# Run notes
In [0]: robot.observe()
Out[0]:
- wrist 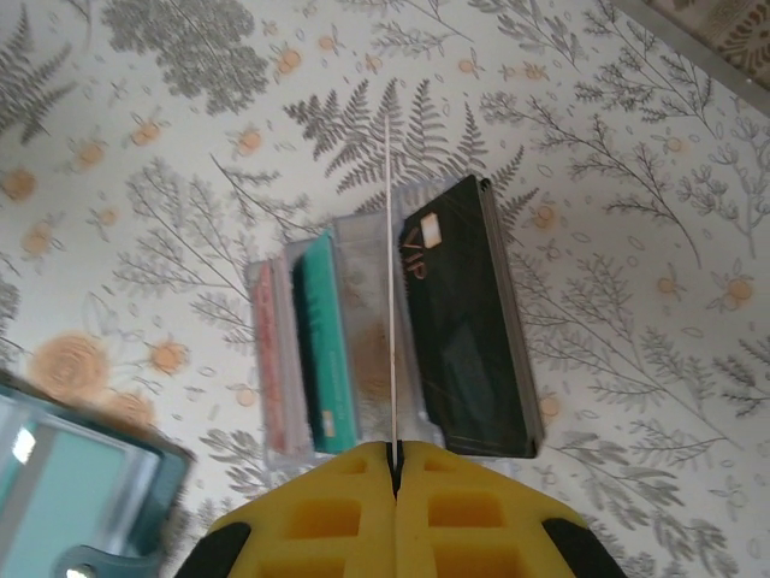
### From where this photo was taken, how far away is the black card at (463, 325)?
15.3 cm

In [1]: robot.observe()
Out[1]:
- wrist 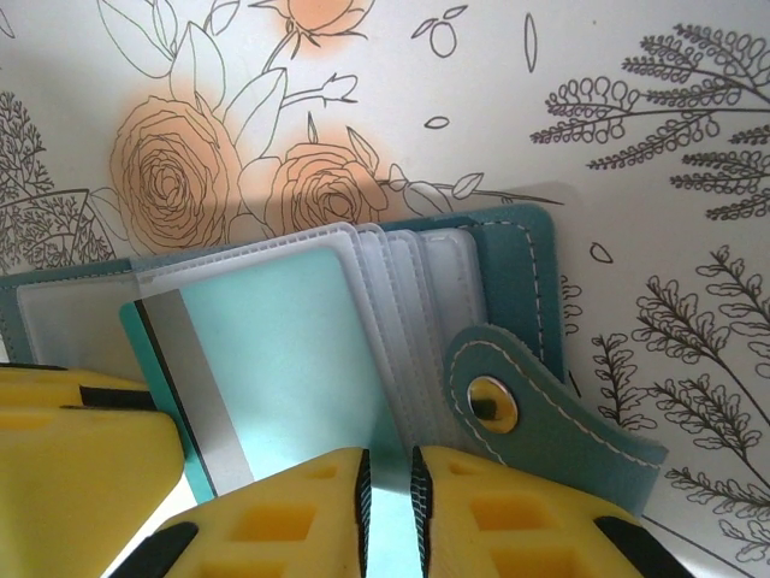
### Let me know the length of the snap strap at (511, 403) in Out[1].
3.8 cm

